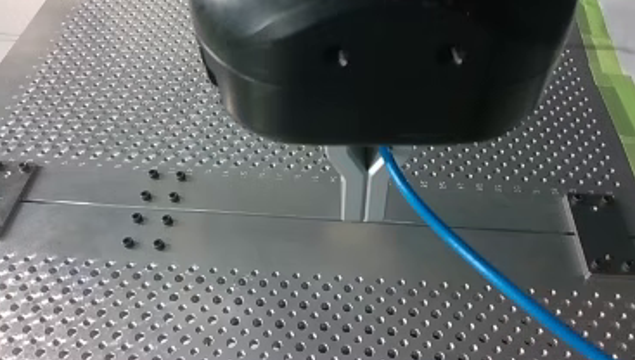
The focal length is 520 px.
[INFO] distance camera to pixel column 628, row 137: 62.2 cm
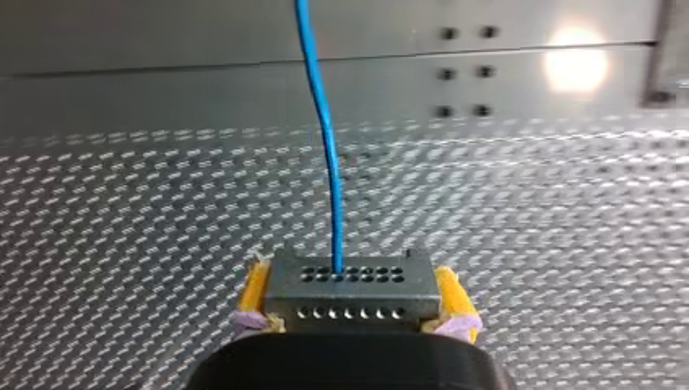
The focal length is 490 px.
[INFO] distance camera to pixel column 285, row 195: 43.9 cm
